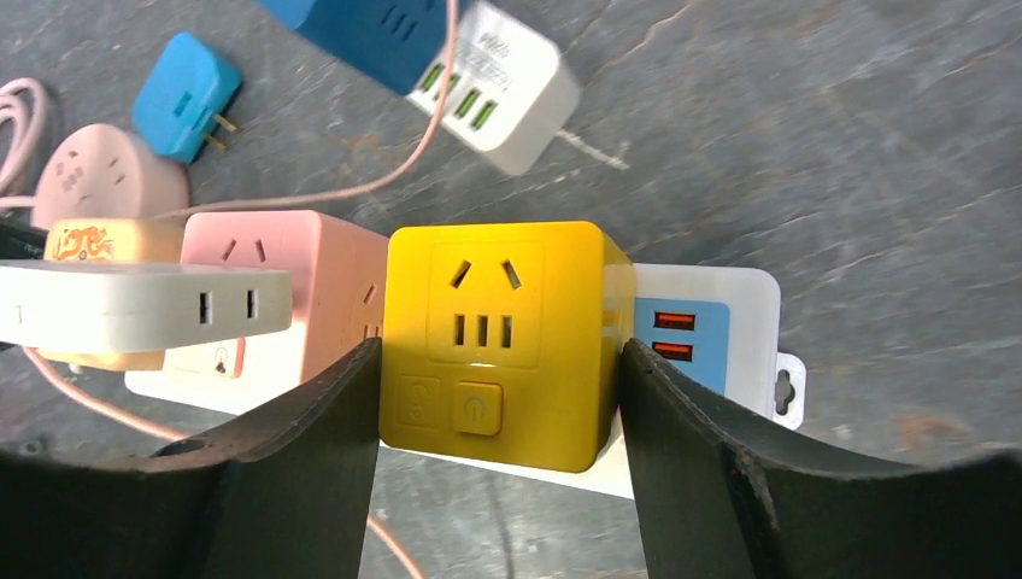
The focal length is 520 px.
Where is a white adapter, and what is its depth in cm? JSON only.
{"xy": [516, 91], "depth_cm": 19.9}
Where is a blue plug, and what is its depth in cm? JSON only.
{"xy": [193, 83], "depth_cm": 29.0}
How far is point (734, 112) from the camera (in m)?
0.20
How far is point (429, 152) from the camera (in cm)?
24.7
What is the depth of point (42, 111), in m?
0.37
